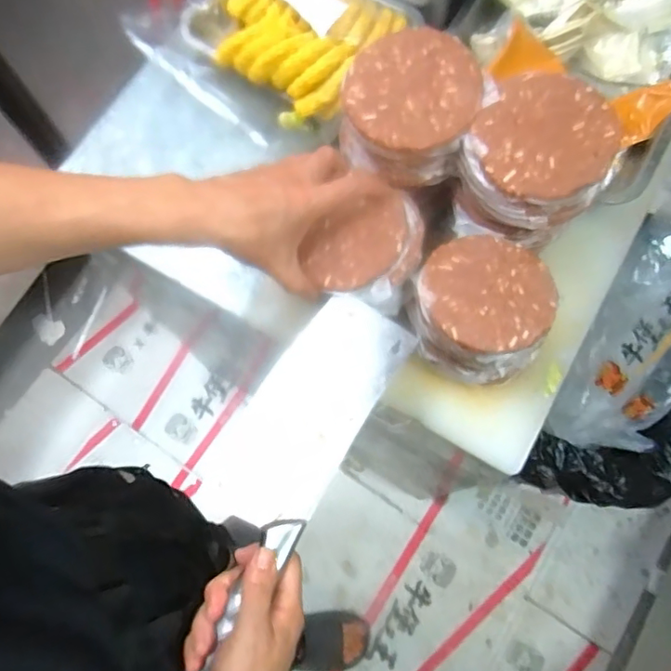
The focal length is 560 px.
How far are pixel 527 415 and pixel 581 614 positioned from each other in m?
0.850

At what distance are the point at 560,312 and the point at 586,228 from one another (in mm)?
96

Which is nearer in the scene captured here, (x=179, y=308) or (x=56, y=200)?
(x=56, y=200)

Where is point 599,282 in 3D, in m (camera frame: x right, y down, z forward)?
(0.260, -0.053, 0.551)

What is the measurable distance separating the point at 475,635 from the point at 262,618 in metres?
0.975

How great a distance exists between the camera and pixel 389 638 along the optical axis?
1165 mm

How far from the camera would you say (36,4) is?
1397mm

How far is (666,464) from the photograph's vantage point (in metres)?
0.741

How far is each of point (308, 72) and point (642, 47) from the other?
1.224ft

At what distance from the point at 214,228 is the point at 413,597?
1.053 m

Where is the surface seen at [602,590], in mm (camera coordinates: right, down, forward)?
(551, 526, 1154)

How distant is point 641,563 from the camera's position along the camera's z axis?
3.767 ft

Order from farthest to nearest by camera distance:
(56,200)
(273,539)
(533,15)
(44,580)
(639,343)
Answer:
(639,343) > (533,15) > (273,539) > (56,200) > (44,580)

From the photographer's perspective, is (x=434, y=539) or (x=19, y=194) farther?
(x=434, y=539)

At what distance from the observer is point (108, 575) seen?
15.17 inches

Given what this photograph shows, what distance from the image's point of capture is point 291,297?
0.599 metres

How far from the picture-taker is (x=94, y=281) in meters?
1.414

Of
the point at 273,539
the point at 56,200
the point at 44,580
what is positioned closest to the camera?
the point at 44,580

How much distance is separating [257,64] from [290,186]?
238mm

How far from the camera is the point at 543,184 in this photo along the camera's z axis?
41.1cm

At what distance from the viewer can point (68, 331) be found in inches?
54.57

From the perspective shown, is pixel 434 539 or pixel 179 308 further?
pixel 179 308

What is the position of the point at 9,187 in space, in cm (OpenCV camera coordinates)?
(-20.3, -9.3, 35.0)
